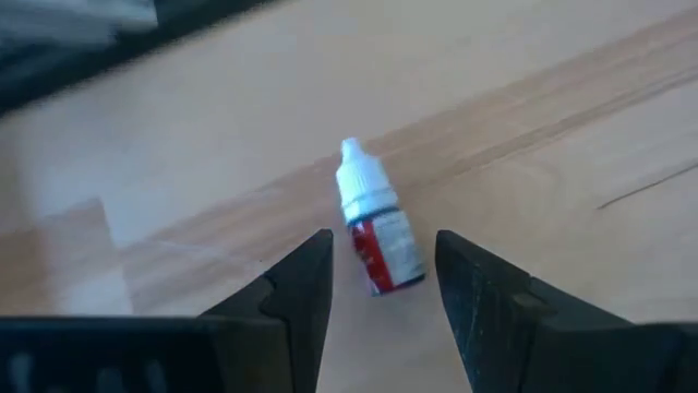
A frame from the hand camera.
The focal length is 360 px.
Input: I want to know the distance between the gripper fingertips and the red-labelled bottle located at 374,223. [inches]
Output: I estimate 0.5 in.
